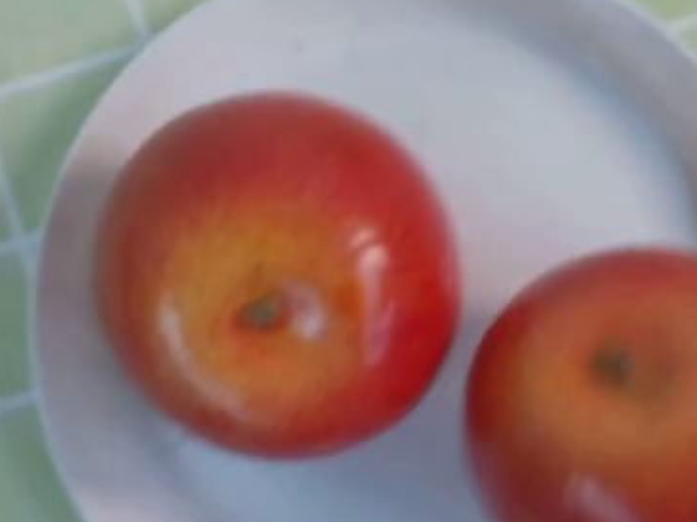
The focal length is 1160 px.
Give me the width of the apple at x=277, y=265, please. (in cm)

It measures about 7.5 centimeters.

